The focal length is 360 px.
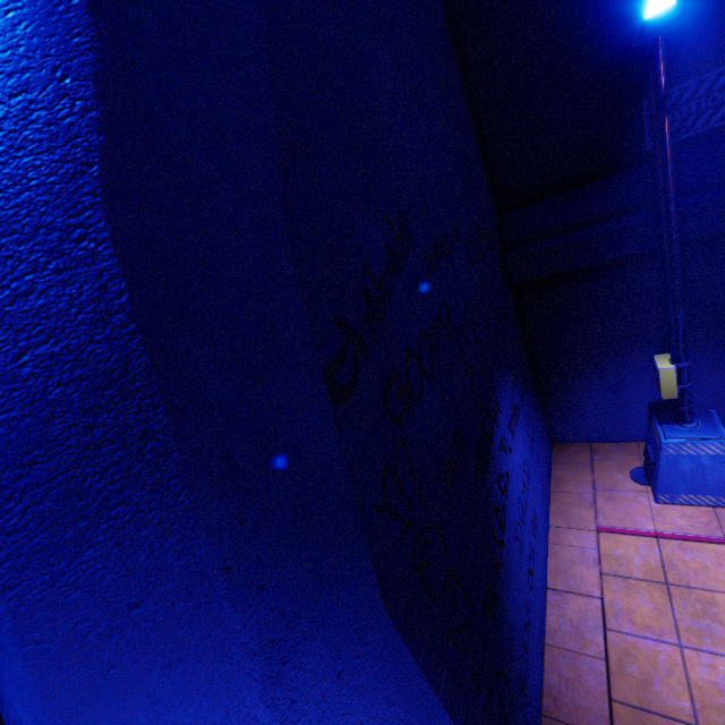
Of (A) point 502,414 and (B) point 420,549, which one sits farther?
(A) point 502,414

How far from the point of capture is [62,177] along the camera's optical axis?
0.75 metres

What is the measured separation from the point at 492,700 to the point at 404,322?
3.08 m

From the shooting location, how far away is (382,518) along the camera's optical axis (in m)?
1.98

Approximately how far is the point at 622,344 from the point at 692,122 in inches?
117

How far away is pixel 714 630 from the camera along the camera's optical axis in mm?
3973

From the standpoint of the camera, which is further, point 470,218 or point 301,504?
point 470,218

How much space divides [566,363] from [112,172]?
6835 millimetres

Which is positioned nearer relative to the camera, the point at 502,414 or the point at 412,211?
the point at 412,211

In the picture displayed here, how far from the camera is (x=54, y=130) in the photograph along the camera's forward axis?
75cm

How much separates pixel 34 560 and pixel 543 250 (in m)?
5.96

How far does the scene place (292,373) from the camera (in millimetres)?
1120

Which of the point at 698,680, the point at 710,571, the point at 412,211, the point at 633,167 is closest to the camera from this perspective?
the point at 412,211

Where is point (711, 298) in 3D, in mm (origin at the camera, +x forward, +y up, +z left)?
(4953, 875, -4775)

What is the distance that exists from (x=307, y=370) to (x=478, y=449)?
2.74 m

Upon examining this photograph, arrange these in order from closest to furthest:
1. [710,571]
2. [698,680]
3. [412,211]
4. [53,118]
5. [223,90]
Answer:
1. [53,118]
2. [223,90]
3. [412,211]
4. [698,680]
5. [710,571]

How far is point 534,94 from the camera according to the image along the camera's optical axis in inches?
196

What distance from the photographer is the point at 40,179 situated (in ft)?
2.44

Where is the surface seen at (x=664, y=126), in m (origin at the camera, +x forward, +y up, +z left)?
(3.70, 2.41, -3.08)

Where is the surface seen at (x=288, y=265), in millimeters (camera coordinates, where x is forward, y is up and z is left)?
(1170, 313, 239)

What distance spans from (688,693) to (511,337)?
167 inches

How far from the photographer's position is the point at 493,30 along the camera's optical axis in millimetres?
4824

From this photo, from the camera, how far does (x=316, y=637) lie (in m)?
1.05
